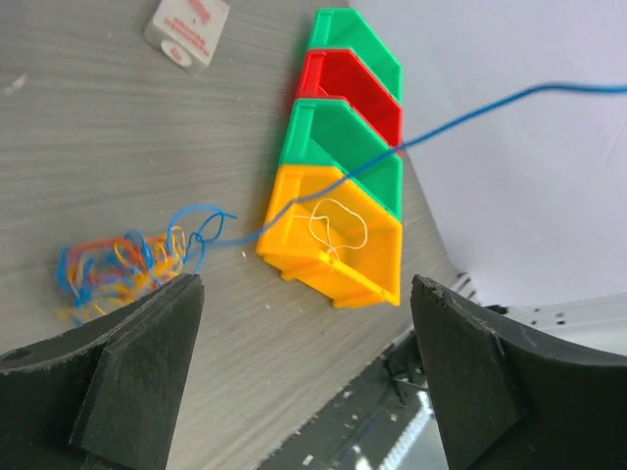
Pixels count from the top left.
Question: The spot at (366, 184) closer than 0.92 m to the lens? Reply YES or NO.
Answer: YES.

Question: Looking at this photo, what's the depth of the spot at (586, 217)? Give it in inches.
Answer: 27.1

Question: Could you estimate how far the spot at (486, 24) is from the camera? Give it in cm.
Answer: 72.0

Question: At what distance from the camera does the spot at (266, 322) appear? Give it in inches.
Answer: 16.1

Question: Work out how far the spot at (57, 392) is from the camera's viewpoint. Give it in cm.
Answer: 6.4

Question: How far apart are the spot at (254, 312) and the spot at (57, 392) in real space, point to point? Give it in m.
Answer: 0.340

